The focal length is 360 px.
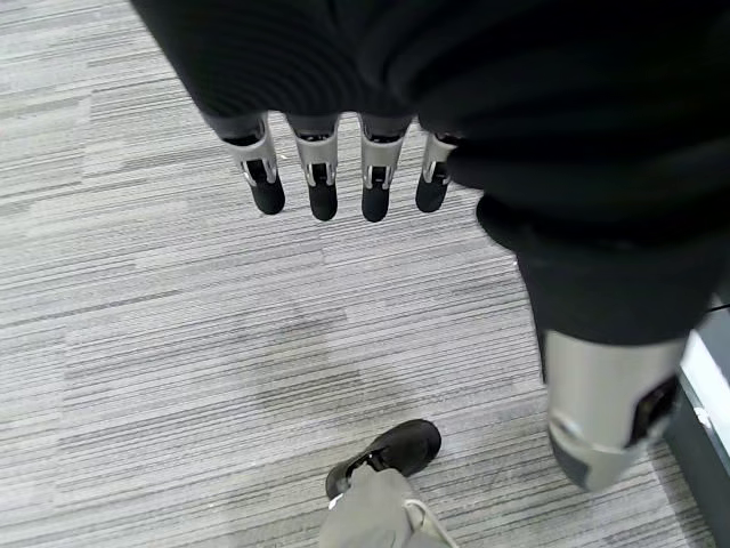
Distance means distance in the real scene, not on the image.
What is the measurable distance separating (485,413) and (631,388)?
20.74 inches

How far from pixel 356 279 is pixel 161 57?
831mm

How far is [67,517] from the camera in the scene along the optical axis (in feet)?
1.635

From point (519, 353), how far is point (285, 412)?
0.396 m

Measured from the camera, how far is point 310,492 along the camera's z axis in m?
0.515

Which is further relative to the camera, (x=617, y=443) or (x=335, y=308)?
(x=335, y=308)

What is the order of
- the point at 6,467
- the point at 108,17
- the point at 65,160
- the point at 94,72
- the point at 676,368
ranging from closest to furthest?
the point at 676,368
the point at 6,467
the point at 65,160
the point at 94,72
the point at 108,17

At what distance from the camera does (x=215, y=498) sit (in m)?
0.510

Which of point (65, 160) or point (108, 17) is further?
point (108, 17)

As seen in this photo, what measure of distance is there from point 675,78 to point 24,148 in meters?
1.158

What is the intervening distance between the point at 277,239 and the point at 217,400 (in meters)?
0.309

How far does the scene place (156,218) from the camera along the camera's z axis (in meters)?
0.713

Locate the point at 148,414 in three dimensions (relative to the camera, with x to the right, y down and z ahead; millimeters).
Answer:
(-349, 190, 557)

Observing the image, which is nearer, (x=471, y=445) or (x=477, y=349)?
(x=471, y=445)

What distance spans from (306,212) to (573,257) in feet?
2.271

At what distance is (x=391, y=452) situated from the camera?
20.36 inches

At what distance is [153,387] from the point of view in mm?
574

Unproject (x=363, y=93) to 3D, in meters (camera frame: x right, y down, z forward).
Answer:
(-0.002, -0.041, 0.072)

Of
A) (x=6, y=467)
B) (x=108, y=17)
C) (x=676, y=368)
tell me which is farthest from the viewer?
(x=108, y=17)

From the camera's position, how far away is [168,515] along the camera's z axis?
50.1cm

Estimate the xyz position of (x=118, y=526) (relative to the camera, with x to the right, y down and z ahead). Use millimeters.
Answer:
(-355, 327, 495)

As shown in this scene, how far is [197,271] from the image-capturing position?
0.662 meters

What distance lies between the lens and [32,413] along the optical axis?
55.6 cm
